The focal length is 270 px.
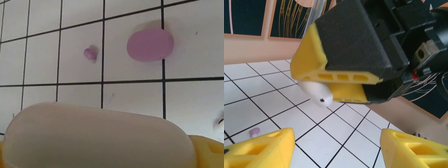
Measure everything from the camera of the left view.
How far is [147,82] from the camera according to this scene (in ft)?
1.190

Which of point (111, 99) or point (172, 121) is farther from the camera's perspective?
point (111, 99)

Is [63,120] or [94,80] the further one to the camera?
[94,80]

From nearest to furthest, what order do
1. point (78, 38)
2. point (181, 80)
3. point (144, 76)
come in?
1. point (181, 80)
2. point (144, 76)
3. point (78, 38)

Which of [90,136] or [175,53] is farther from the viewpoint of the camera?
[175,53]

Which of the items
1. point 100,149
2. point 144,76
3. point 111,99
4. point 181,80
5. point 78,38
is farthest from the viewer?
point 78,38

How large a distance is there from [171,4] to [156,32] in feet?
0.162

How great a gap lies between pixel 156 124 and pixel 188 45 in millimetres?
273

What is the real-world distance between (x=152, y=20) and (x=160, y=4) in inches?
0.95

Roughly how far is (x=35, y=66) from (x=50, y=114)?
448 mm

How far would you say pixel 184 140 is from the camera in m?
0.079

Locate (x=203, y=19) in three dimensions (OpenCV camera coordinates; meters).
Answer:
(0.111, -0.079, 0.325)

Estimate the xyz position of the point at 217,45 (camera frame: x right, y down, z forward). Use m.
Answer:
(0.121, -0.045, 0.314)

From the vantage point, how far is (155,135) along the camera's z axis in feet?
0.251

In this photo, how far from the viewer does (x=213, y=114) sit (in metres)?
0.312

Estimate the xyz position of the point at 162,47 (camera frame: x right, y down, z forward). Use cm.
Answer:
(6.1, -4.5, 32.9)

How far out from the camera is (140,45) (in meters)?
0.346

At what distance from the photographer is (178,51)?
34.1 centimetres

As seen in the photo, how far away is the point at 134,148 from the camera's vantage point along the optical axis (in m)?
0.073

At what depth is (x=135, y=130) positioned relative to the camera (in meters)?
0.077

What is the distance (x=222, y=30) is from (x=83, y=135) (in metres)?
0.284

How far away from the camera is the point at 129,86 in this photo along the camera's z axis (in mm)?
379

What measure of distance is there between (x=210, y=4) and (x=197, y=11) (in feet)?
0.056
